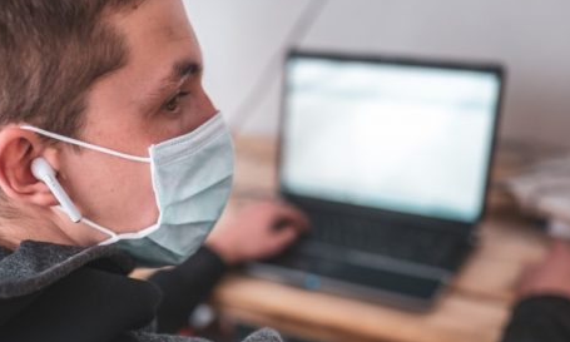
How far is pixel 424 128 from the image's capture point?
1.30 meters

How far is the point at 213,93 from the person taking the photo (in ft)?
6.08

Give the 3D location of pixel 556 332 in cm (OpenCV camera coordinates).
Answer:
(35, 21, 91)

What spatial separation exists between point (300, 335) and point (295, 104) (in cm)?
50

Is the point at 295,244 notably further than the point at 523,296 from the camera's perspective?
Yes

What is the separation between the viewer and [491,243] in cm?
130

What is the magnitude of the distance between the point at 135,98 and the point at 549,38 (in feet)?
3.35

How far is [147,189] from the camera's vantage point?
78cm

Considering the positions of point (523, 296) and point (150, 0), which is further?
point (523, 296)

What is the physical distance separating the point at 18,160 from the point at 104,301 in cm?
19

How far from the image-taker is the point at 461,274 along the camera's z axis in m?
1.18

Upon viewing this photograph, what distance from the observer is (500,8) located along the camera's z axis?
1448 millimetres

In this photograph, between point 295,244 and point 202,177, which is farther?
point 295,244

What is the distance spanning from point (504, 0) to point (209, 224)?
0.89m

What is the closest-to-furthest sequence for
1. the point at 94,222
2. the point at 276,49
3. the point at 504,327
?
1. the point at 94,222
2. the point at 504,327
3. the point at 276,49

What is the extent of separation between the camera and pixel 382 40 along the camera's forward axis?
5.18ft

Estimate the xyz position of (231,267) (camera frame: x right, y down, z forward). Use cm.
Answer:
(-9, 16, 118)

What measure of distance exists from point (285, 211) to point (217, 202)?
1.31 feet

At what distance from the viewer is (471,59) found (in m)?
1.50

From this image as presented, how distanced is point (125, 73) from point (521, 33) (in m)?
1.01

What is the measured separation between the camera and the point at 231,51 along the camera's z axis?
5.79 ft

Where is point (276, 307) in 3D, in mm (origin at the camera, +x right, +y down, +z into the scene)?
(-13, 209, 1079)

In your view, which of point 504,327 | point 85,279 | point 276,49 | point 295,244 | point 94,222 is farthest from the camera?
point 276,49
